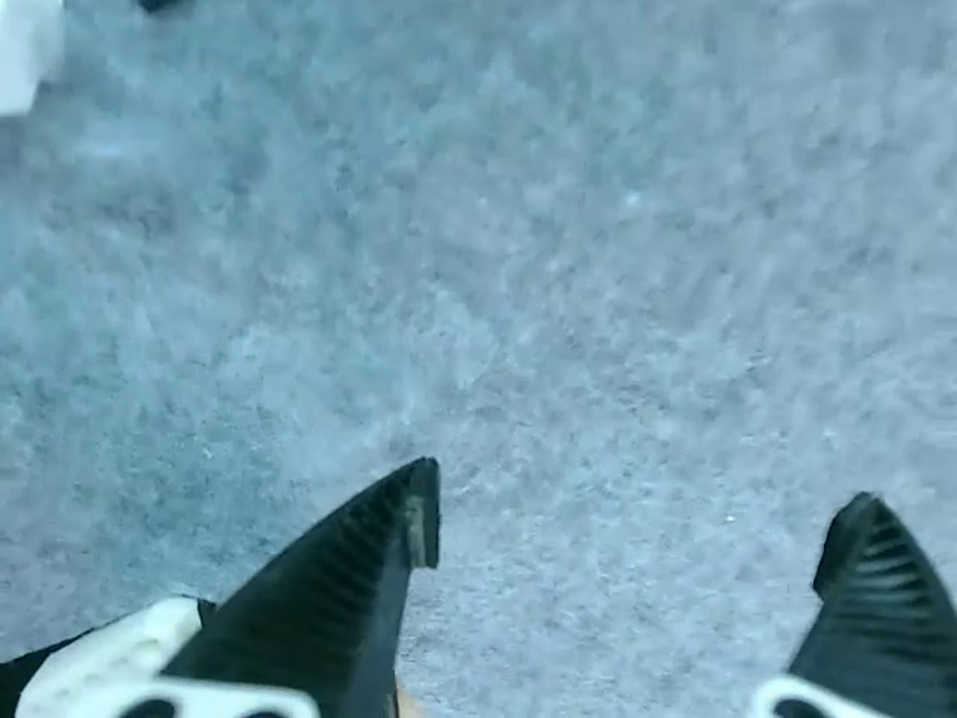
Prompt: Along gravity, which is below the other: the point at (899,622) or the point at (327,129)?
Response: point at (327,129)

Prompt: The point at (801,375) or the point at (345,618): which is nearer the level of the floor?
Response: point at (801,375)

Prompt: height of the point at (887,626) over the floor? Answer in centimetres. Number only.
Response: 9.3

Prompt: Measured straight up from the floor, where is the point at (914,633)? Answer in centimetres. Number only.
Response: 9.4

